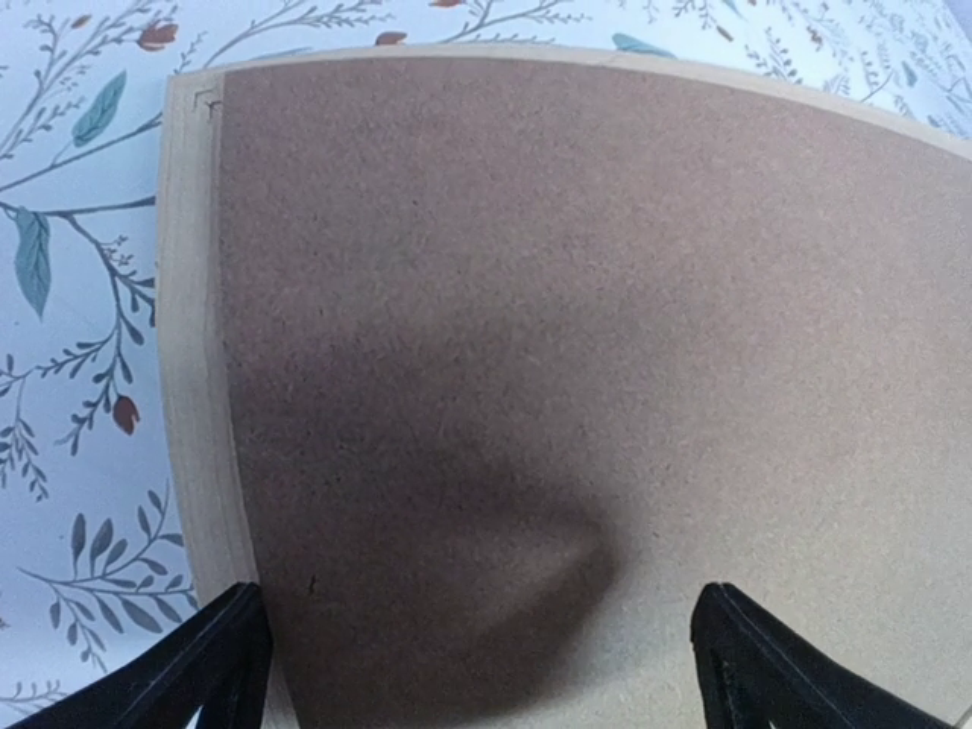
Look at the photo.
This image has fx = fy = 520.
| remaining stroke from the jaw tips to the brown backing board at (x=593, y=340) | 66 millimeters |
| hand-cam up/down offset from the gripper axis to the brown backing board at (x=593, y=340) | up 31 millimeters |
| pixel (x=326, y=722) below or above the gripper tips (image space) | below |
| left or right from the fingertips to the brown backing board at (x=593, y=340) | right |
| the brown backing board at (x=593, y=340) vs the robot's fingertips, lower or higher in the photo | higher |
